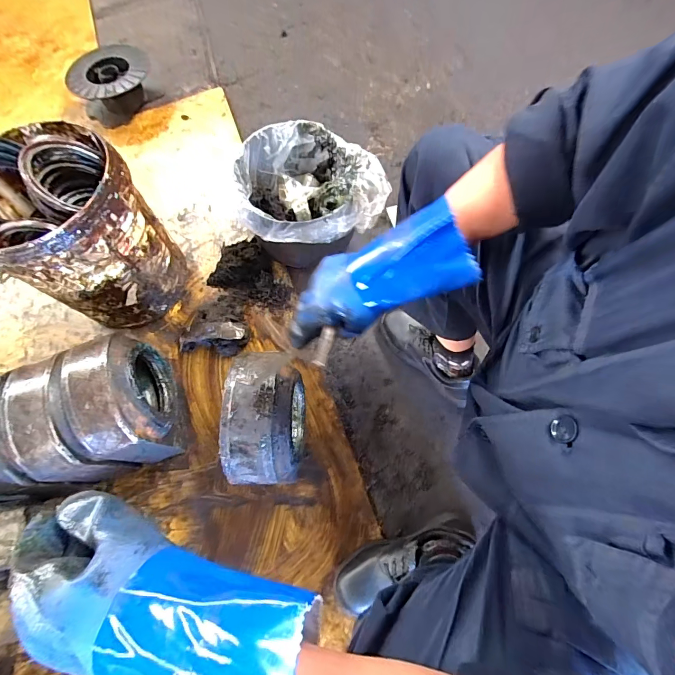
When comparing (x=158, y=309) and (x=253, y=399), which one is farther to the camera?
(x=158, y=309)

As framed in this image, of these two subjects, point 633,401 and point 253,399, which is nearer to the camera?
point 633,401

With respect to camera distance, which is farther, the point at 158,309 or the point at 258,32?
the point at 258,32

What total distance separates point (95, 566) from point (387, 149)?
1.129 m

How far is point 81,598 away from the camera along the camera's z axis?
21.1 cm

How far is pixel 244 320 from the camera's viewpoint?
33.35 inches

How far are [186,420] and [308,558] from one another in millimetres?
374

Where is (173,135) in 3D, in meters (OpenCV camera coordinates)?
(-0.486, -0.597, 1.073)

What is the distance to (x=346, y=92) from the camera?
1.125 metres

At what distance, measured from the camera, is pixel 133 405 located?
597 mm

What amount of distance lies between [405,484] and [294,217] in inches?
25.56

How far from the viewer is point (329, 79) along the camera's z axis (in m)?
1.170

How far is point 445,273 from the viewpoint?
1.131 ft

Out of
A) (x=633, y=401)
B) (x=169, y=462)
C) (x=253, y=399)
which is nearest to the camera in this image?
(x=633, y=401)

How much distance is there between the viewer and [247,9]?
4.370 ft

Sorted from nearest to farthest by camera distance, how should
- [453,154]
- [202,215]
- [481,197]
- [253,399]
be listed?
1. [481,197]
2. [453,154]
3. [253,399]
4. [202,215]

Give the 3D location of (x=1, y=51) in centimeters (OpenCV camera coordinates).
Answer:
(-118.2, -100.7, 127.1)

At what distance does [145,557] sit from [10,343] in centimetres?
91.9

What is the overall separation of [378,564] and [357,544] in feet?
0.255

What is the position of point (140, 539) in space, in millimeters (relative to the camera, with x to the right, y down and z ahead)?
(-130, 134, 240)

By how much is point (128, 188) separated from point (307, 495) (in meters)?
0.667

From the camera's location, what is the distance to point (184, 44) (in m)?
1.253

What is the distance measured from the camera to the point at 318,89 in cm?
114.5
